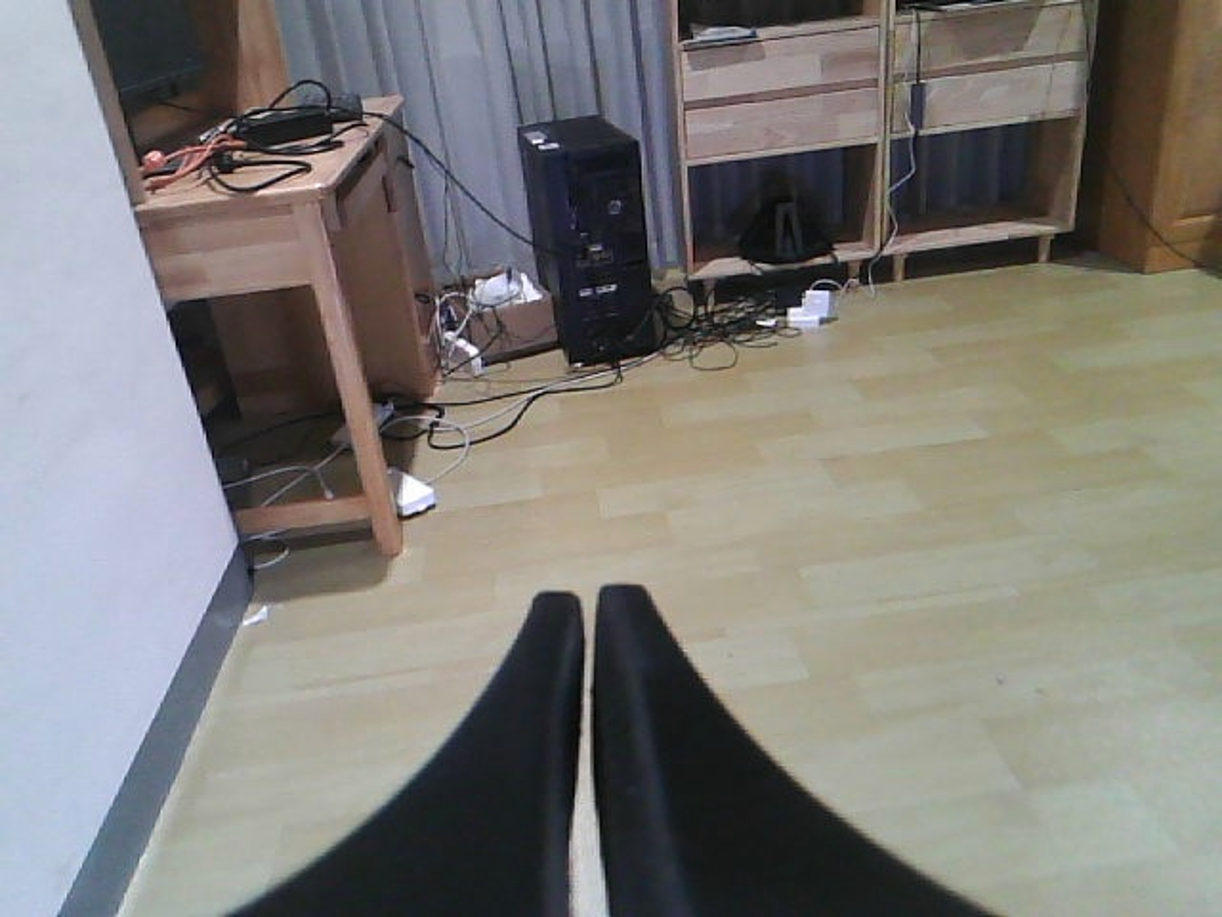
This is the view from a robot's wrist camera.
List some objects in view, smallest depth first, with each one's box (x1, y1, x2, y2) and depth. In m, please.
1. wooden desk: [136, 120, 435, 556], 1.549 m
2. black cable: [204, 151, 313, 195], 1.702 m
3. black monitor: [92, 0, 204, 111], 1.777 m
4. white power strip: [388, 466, 435, 518], 1.978 m
5. black computer tower: [519, 117, 661, 365], 2.375 m
6. wooden shelf unit: [672, 0, 1094, 281], 2.628 m
7. white power adapter: [443, 331, 483, 376], 2.639 m
8. wooden cabinet: [1083, 0, 1222, 271], 2.673 m
9. white power adapter: [787, 288, 832, 329], 2.689 m
10. gray curtain: [277, 0, 680, 277], 2.962 m

